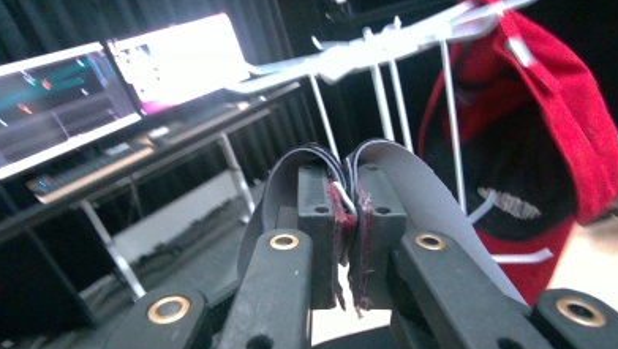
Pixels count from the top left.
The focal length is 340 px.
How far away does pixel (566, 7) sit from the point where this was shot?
It's roughly 1.1 m from the lens.

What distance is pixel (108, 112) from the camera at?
Somewhere near 1.5 m.

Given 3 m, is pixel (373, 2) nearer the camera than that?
yes

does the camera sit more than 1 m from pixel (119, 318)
yes

